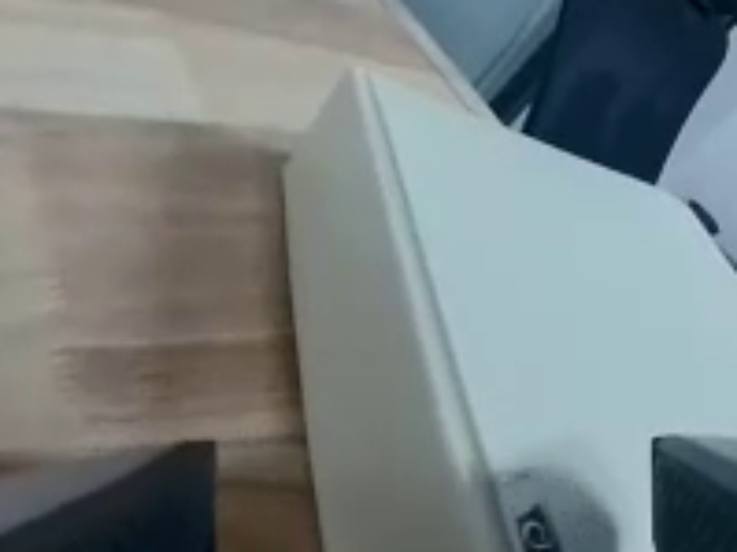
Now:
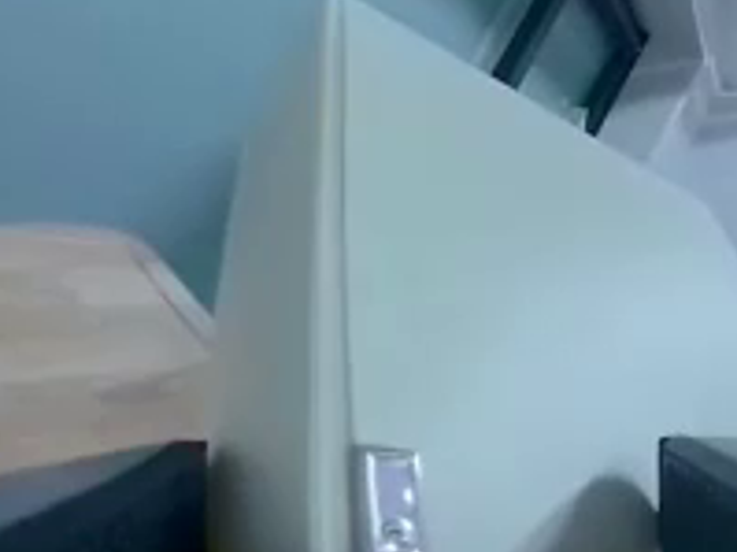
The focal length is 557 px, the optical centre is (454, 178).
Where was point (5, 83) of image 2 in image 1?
out of view
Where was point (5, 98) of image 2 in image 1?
out of view
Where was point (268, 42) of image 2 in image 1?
out of view
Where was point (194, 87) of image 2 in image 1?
out of view
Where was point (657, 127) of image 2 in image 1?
out of view
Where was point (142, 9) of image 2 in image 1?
out of view
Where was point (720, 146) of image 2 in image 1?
out of view
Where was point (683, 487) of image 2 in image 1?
on the gripper
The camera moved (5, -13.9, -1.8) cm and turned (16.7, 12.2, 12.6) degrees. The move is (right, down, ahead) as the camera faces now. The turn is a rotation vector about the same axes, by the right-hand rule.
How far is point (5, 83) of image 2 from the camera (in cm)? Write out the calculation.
Match in image 1: out of view, so can't triangulate
Depth: about 67.4 cm
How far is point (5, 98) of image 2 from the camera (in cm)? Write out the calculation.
Match in image 1: out of view, so can't triangulate
Depth: about 68.2 cm
